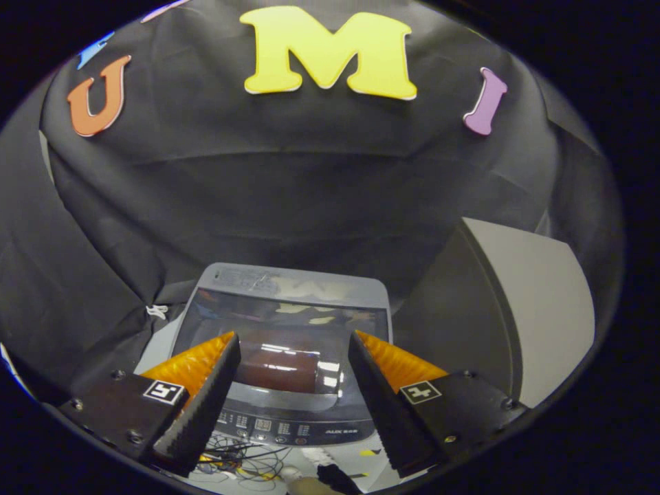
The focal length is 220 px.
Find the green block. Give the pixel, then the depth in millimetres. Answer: I don't see any green block in this image.
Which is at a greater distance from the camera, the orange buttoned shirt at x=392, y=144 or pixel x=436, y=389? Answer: This photo doesn't show any orange buttoned shirt.
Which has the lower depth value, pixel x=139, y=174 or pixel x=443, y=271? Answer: Pixel x=443, y=271 is nearer the lens.
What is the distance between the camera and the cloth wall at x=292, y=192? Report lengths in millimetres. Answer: The camera is 570mm from the cloth wall at x=292, y=192.
